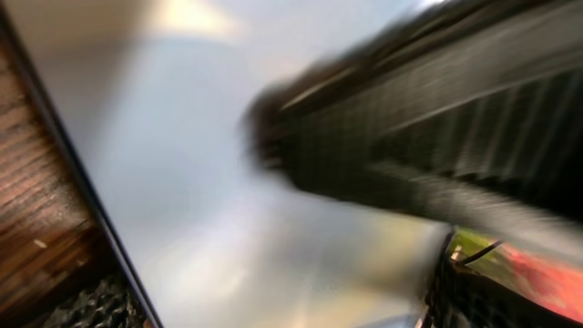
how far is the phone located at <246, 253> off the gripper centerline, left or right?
Left: 1.7 cm
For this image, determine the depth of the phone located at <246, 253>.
11.3 cm
